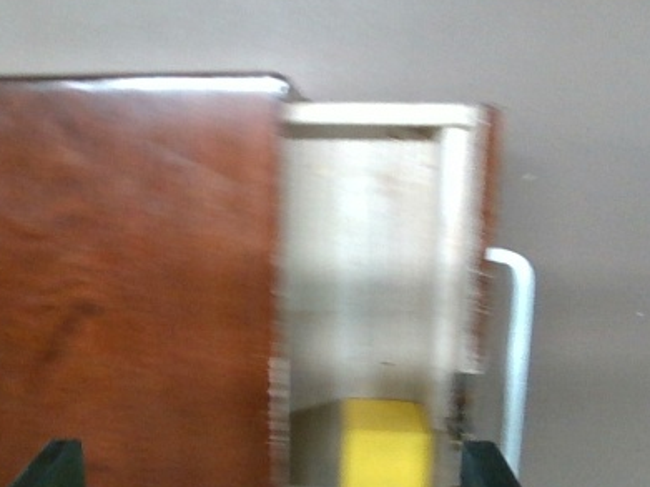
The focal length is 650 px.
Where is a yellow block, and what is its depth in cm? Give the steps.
Location: (388, 439)
Endpoints: (340, 453), (430, 456)
Apparent size = sqrt((430 - 340)^2 + (456 - 453)^2) = 90 px
Actual size: about 5.2 cm
Distance = focal length * actual size / apparent size = 650 * 5.2 / 90 = 37.6 cm
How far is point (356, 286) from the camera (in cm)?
40.2
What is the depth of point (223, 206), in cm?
31.5
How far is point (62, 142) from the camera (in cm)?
31.8
